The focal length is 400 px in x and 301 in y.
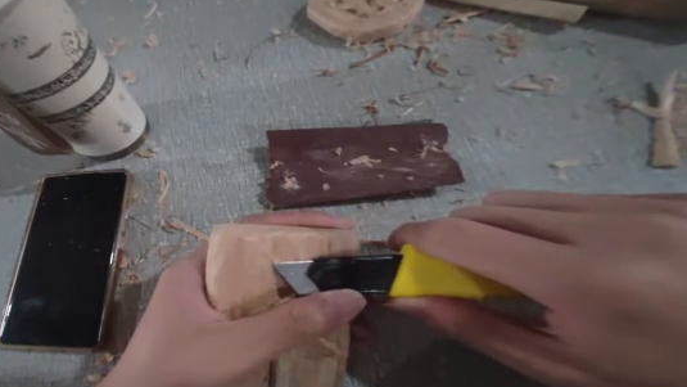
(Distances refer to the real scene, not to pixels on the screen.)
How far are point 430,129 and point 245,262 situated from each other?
0.182 meters

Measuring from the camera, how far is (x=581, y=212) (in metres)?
0.176

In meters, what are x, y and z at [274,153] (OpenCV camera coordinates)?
(-0.047, -0.037, 0.279)

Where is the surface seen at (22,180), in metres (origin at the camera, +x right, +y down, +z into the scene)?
(-0.254, -0.016, 0.270)

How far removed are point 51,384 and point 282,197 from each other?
0.694 feet

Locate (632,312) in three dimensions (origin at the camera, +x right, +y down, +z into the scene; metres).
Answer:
(0.079, 0.046, 0.147)

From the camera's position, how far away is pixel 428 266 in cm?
18.2

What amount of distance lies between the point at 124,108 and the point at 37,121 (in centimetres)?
6.1

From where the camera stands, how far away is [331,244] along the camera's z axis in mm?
180

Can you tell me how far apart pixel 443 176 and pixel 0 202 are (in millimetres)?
320

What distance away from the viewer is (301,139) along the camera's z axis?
0.918 ft

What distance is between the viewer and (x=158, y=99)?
1.029 ft

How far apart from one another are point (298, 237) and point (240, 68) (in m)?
0.235

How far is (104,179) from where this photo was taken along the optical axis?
25.9 cm

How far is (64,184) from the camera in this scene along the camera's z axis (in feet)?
0.846

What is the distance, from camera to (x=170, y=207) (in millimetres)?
264

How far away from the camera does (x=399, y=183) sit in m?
0.265
